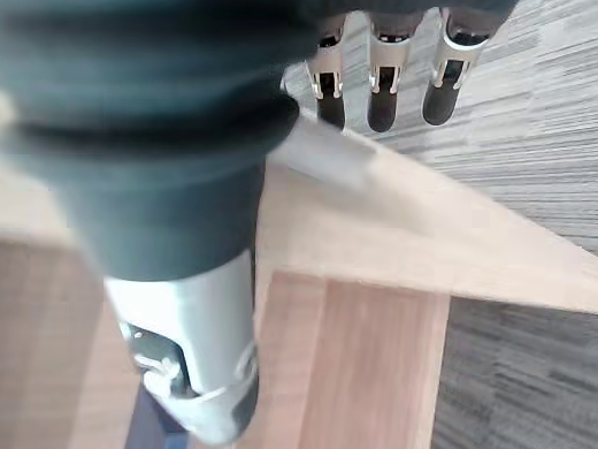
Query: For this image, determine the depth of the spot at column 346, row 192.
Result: 0.118 metres
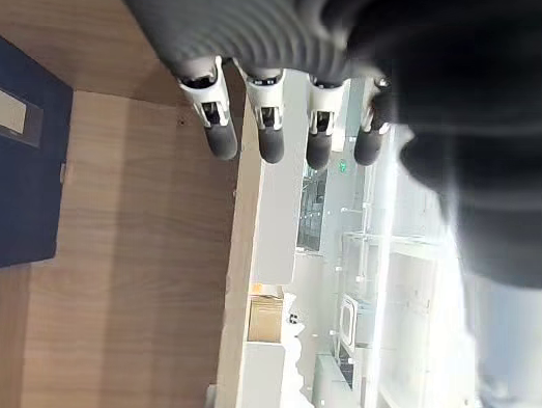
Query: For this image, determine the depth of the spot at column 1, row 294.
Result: 0.380 metres
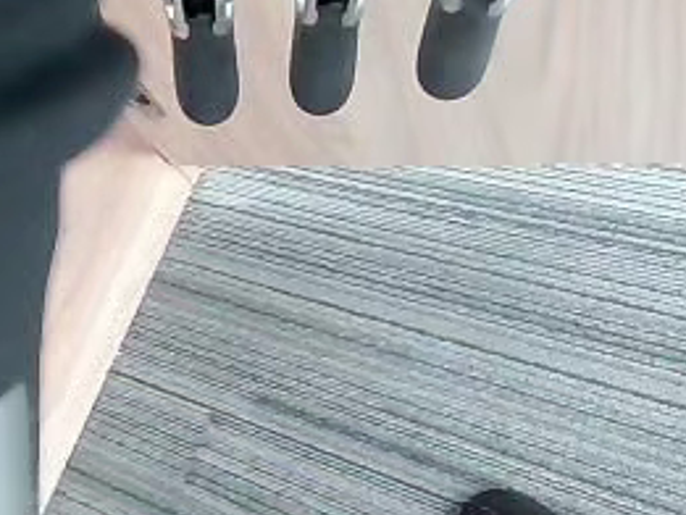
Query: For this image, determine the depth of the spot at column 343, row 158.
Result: 0.736 metres
